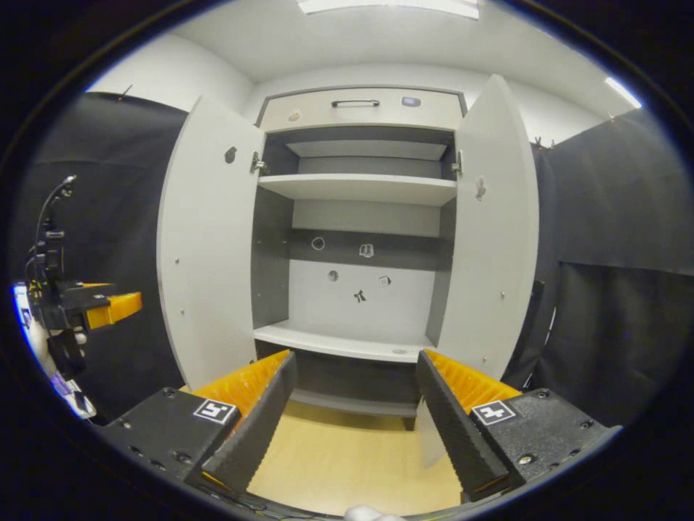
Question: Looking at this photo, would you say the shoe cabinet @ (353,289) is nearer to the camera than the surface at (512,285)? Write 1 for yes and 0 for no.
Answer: 0

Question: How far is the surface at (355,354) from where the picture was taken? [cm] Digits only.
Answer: 53.8

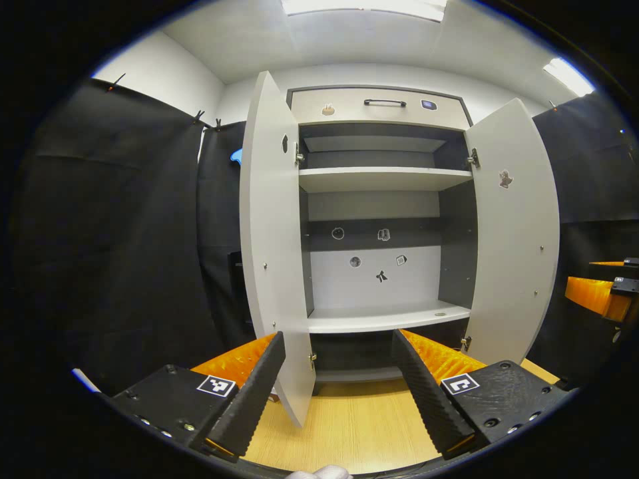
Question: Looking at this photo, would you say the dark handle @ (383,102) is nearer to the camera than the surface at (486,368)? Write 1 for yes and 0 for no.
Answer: 0

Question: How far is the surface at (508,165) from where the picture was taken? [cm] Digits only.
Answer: 26.0

